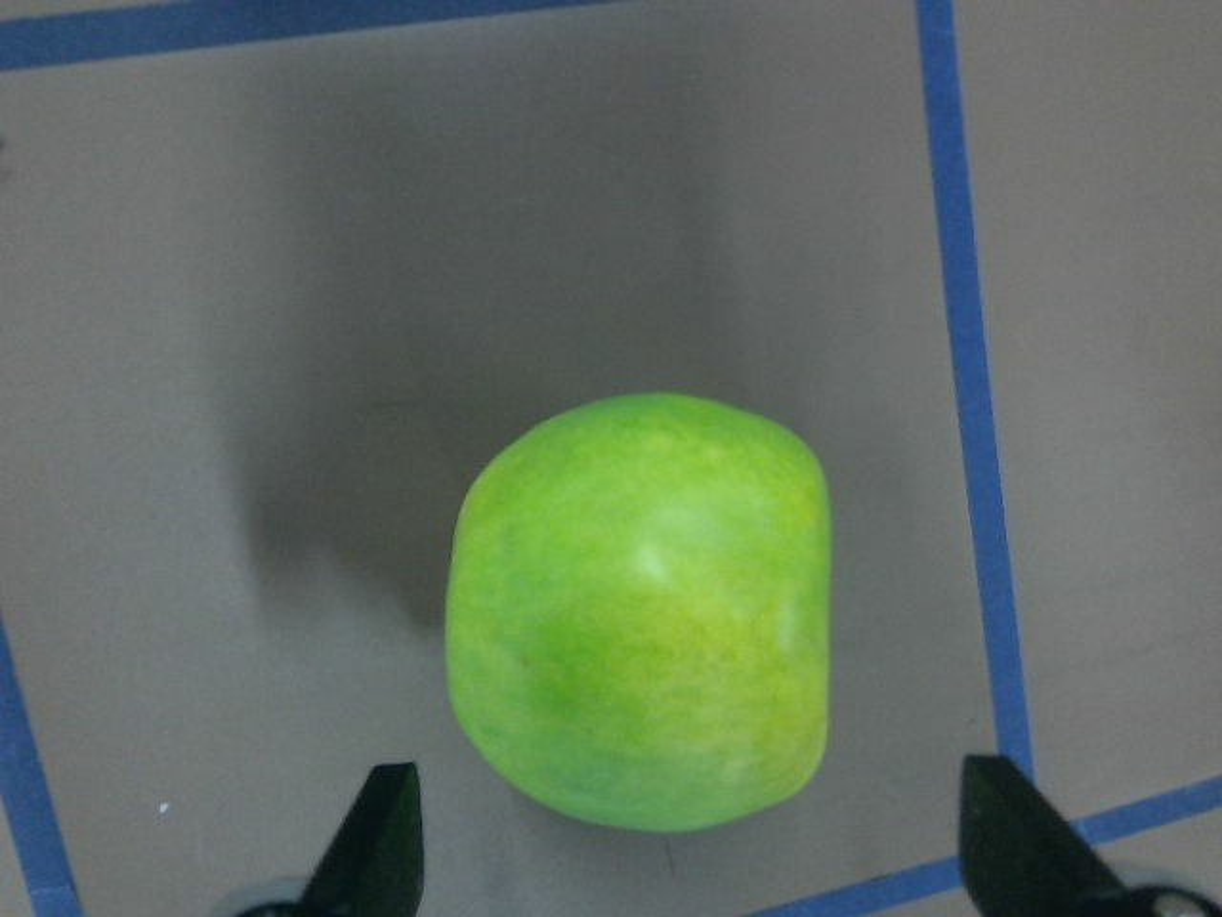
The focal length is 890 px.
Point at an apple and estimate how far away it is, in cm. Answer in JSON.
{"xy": [642, 562], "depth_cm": 15.0}
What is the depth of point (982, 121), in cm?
21.1
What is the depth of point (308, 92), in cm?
18.4
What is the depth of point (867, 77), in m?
0.205
